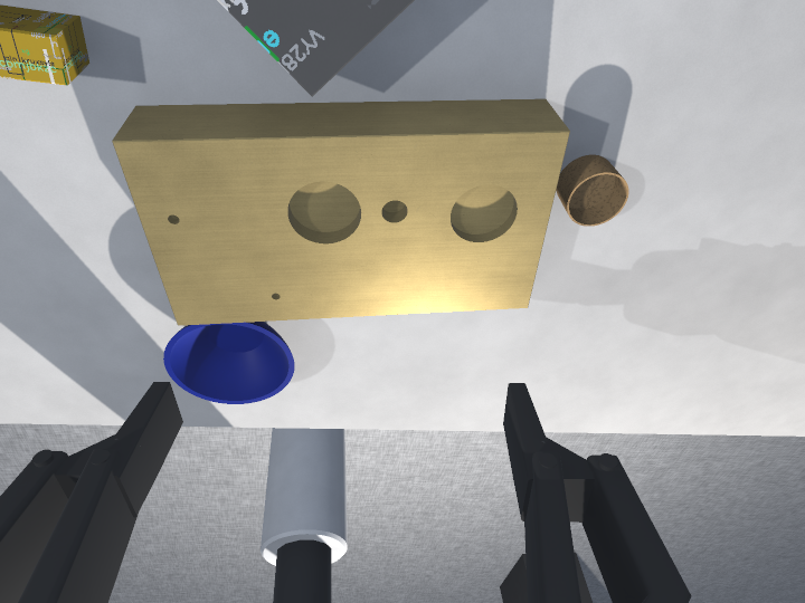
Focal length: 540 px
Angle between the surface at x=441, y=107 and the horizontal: 90 degrees
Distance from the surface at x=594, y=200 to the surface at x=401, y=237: 12.4 cm
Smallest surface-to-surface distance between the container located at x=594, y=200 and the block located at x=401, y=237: 1.6 cm
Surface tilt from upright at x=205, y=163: 90 degrees
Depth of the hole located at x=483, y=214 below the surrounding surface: 0.8 cm
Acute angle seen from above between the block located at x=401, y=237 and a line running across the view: 1 degree
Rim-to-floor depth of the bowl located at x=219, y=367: 2.8 cm
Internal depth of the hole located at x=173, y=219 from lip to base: 0.5 cm
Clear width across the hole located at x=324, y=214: 3.7 cm
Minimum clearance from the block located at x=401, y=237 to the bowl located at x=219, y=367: 0.5 cm
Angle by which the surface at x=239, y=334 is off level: 0 degrees
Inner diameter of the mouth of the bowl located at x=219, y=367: 7.4 cm
